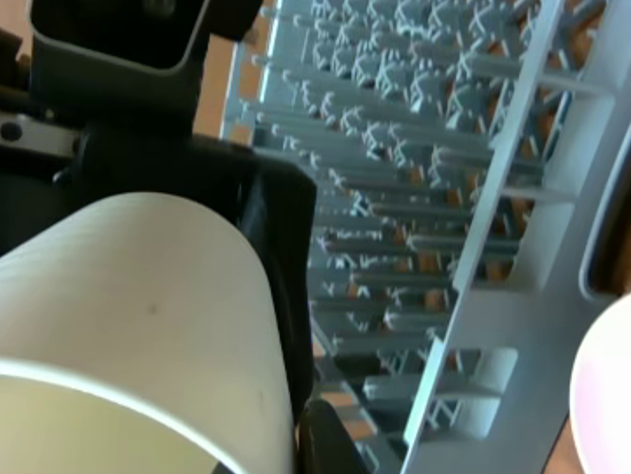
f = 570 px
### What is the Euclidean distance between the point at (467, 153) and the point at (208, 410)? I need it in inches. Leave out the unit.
14.6

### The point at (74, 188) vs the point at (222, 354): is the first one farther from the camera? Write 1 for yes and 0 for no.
1

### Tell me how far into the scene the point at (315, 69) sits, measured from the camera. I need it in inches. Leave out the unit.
24.9

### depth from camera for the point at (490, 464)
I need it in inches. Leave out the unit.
13.5

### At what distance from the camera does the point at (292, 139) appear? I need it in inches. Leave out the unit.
25.9

